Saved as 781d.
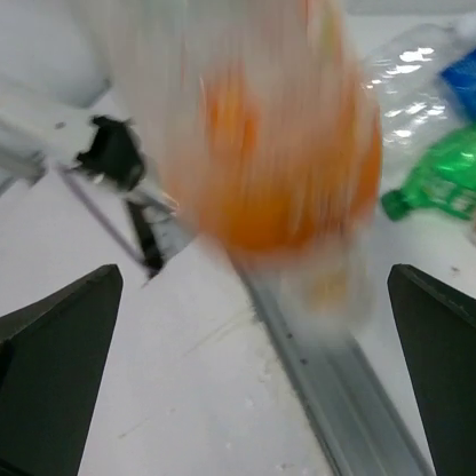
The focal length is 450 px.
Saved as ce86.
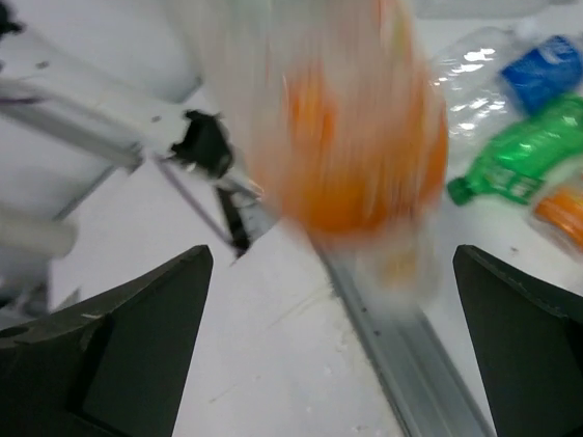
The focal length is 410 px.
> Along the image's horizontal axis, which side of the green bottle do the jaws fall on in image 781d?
left
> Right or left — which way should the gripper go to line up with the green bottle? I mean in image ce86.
right
